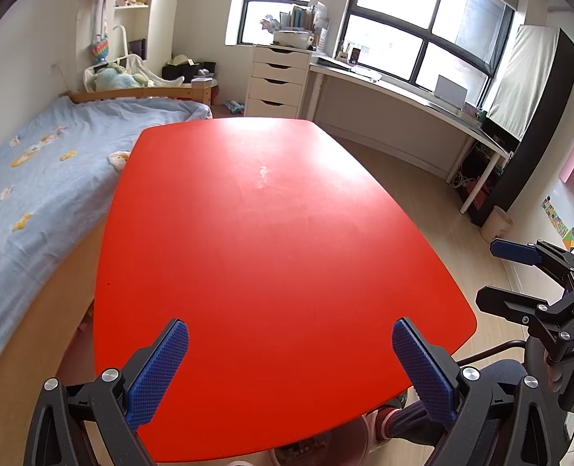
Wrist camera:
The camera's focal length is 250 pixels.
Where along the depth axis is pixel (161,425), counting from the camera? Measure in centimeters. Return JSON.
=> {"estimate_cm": 15.5}
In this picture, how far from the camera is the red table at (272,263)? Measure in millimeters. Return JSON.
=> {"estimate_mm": 316}
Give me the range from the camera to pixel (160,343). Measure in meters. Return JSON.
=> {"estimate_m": 0.085}
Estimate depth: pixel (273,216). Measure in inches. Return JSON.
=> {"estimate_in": 15.0}
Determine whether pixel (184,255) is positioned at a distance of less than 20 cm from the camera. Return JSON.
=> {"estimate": false}
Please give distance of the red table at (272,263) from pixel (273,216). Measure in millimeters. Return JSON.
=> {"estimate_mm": 92}
